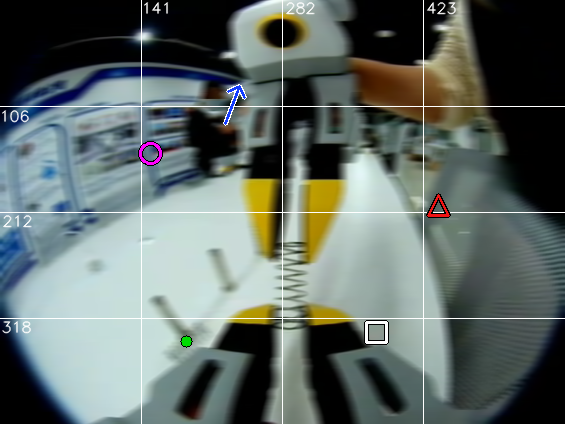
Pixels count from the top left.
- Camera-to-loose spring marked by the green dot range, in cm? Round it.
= 14
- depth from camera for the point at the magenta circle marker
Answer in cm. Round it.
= 174
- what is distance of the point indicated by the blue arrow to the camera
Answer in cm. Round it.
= 231
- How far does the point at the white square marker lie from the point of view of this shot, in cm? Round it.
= 13
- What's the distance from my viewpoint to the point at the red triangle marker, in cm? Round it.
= 25
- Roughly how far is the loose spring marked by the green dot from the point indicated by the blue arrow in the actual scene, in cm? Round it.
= 310
